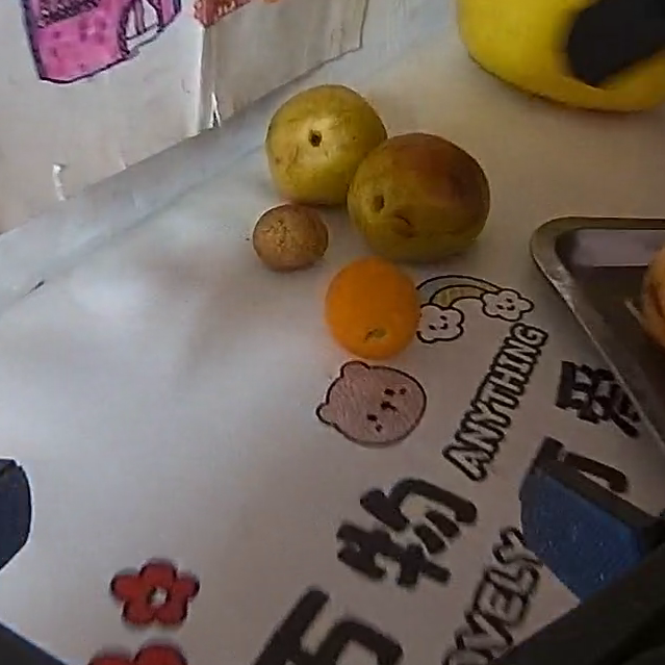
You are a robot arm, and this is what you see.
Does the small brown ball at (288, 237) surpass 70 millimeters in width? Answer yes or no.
No.

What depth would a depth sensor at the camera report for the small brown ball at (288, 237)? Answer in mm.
Approximately 297 millimeters.

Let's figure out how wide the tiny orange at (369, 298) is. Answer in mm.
Approximately 32 millimeters.

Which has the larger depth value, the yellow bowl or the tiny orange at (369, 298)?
The yellow bowl.

